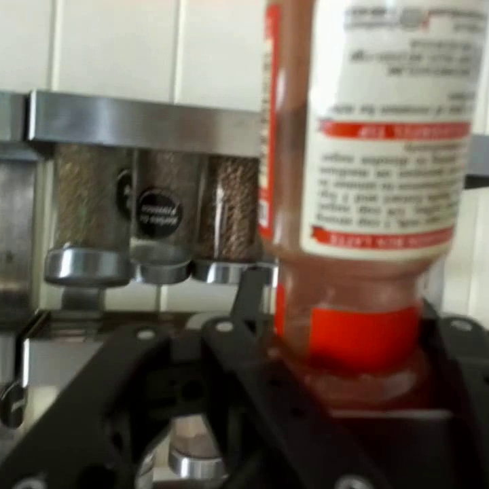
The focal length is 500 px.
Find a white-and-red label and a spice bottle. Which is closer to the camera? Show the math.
White-and-red label: at (396, 51), depth: about 9.2 cm
Spice bottle: at (166, 175), depth: about 28.5 cm
Comparison: 9.2 < 28.5
Answer: white-and-red label
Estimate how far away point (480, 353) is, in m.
0.113
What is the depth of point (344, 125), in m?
0.098
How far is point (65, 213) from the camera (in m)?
0.267
